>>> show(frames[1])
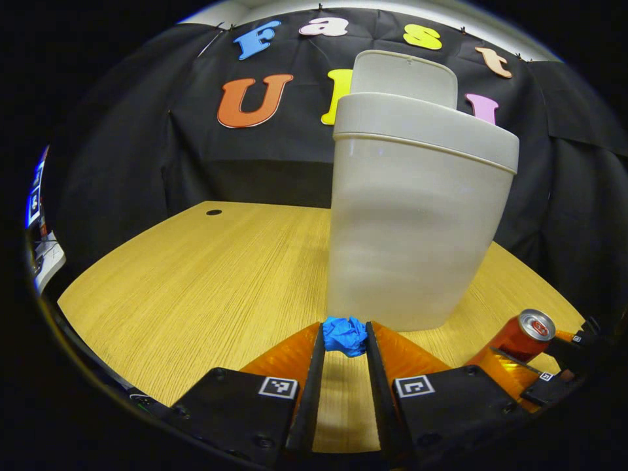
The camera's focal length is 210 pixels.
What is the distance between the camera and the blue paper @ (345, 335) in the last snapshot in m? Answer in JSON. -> {"result_m": 0.124}
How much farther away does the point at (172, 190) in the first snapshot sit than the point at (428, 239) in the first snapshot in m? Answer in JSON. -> {"result_m": 0.563}
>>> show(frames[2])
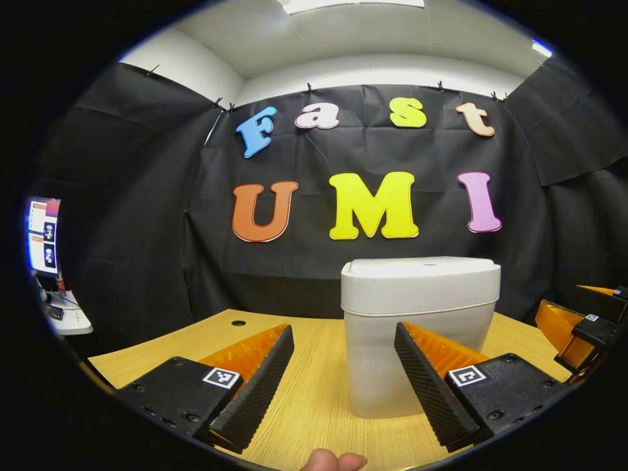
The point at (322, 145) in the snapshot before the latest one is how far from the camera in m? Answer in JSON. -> {"result_m": 0.638}
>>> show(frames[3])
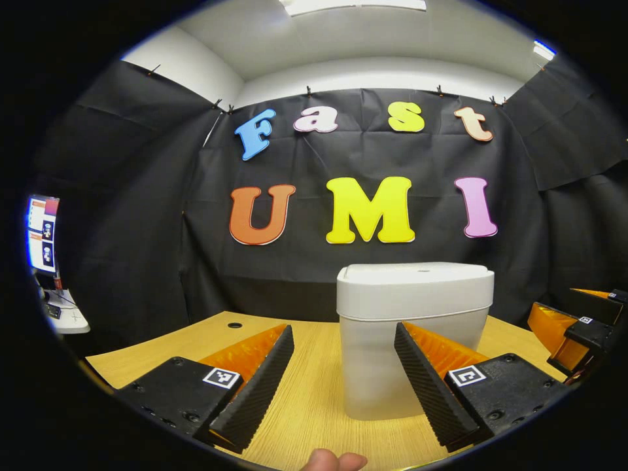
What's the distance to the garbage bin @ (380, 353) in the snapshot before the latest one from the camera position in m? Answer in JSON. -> {"result_m": 0.189}
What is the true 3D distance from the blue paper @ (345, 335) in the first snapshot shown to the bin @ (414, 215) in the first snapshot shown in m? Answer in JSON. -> {"result_m": 0.117}
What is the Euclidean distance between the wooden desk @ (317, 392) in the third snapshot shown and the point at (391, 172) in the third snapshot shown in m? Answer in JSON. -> {"result_m": 0.830}
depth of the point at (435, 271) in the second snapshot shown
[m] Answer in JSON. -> {"result_m": 0.177}
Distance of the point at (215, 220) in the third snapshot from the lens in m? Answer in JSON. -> {"result_m": 0.863}
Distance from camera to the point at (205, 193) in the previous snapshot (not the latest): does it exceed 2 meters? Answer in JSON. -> {"result": false}
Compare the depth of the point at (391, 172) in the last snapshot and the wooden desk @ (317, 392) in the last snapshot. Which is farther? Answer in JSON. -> {"result": "point at (391, 172) in the last snapshot"}
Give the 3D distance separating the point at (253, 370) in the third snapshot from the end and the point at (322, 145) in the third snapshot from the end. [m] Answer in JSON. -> {"result_m": 0.699}
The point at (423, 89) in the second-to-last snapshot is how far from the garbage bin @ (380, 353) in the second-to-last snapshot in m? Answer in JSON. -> {"result_m": 1.296}
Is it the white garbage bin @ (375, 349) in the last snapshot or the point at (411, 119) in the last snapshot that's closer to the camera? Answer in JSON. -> {"result": "white garbage bin @ (375, 349) in the last snapshot"}
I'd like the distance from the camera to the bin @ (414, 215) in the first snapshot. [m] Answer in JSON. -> {"result_m": 0.154}
